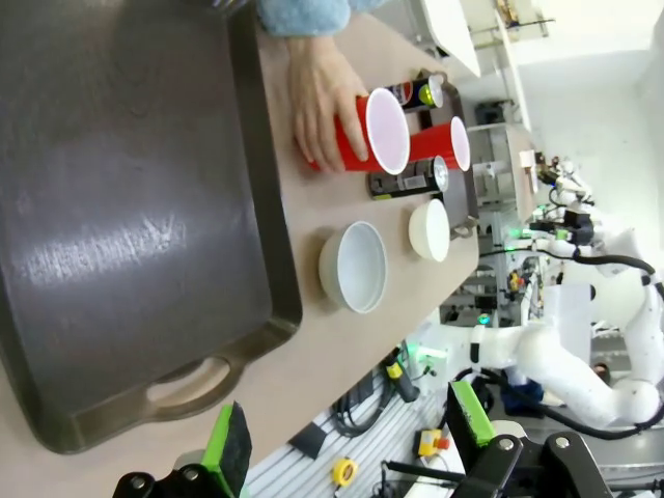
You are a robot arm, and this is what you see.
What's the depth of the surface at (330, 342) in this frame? 48.0 centimetres
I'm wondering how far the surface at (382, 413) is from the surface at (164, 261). 76.6 centimetres
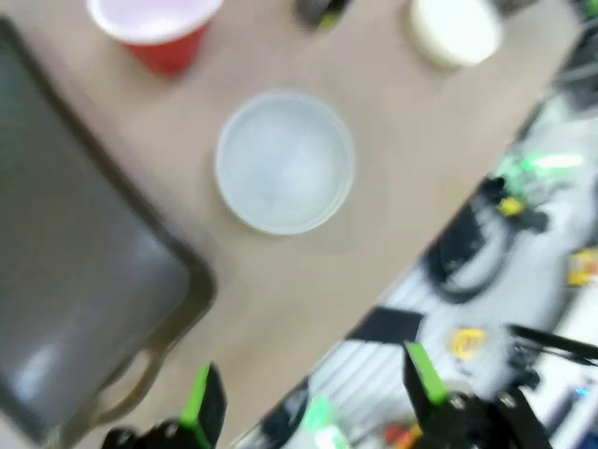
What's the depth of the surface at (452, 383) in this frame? 59.7 centimetres
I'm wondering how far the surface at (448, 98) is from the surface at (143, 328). 38.3 centimetres
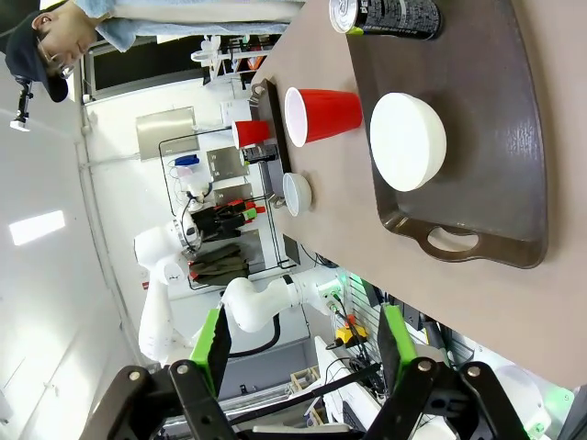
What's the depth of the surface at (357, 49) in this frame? 44.6 centimetres
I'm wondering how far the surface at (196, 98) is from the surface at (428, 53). 425.3 centimetres
